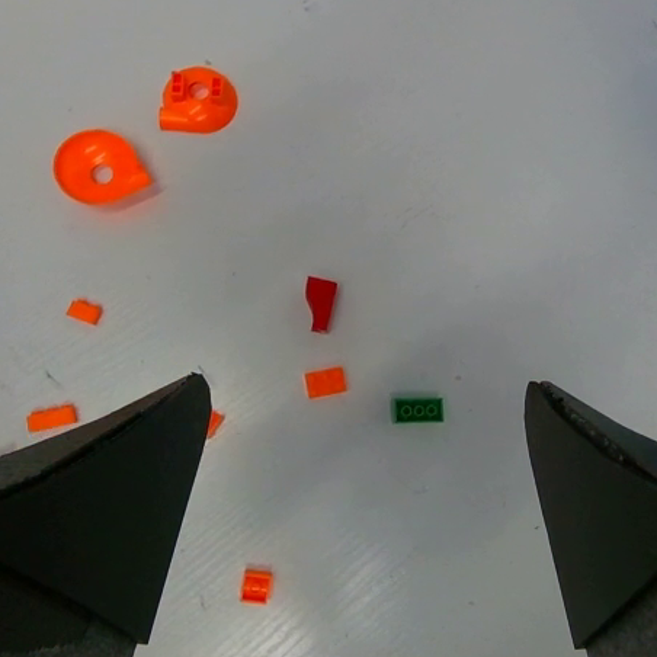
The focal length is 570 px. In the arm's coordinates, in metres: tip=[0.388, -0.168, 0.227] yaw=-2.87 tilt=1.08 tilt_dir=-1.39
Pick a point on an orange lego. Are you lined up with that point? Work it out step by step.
Orange lego: at (201, 99)
Spot straight below the gripper: (322, 415)
Gap right in the image ≈ -0.087 m
Gap up in the image ≈ 0.199 m
Image right, in the arm's axes = (cos(yaw), sin(yaw)) = (cos(-2.87), sin(-2.87)) = (-0.963, -0.268)
Image up, in the arm's axes = (-sin(yaw), cos(yaw)) = (0.268, -0.963)
Move = gap right * image right + gap up * image up = -0.087 * (-0.963, -0.268) + 0.199 * (0.268, -0.963) = (0.137, -0.168) m
Target = tip + move = (0.388, -0.168) + (0.137, -0.168) = (0.525, -0.336) m
Length of the move = sqrt(0.137^2 + (-0.168)^2) = 0.217 m
Lined up (within 0.02 m)? 0.217 >= 0.02, so no
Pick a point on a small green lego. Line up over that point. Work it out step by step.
Small green lego: at (407, 409)
Spot straight below the gripper: (322, 415)
Gap right in the image ≈ 0.053 m
Gap up in the image ≈ 0.005 m
Image right, in the arm's axes = (cos(yaw), sin(yaw)) = (cos(-2.87), sin(-2.87)) = (-0.963, -0.268)
Image up, in the arm's axes = (-sin(yaw), cos(yaw)) = (0.268, -0.963)
Move = gap right * image right + gap up * image up = 0.053 * (-0.963, -0.268) + 0.005 * (0.268, -0.963) = (-0.050, -0.019) m
Target = tip + move = (0.388, -0.168) + (-0.050, -0.019) = (0.338, -0.187) m
Length of the move = sqrt((-0.050)^2 + (-0.019)^2) = 0.053 m
Lined up already (within 0.02 m)? 0.053 >= 0.02, so no
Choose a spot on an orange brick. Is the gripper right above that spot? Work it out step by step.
Orange brick: at (326, 383)
Spot straight below the gripper: (322, 415)
Gap right in the image ≈ 0.002 m
Gap up in the image ≈ 0.020 m
Image right, in the arm's axes = (cos(yaw), sin(yaw)) = (cos(-2.87), sin(-2.87)) = (-0.963, -0.268)
Image up, in the arm's axes = (-sin(yaw), cos(yaw)) = (0.268, -0.963)
Move = gap right * image right + gap up * image up = 0.002 * (-0.963, -0.268) + 0.020 * (0.268, -0.963) = (0.003, -0.020) m
Target = tip + move = (0.388, -0.168) + (0.003, -0.020) = (0.391, -0.188) m
Length of the move = sqrt(0.003^2 + (-0.020)^2) = 0.02022 m
Lined up (within 0.02 m)? 0.02022 >= 0.02, so no
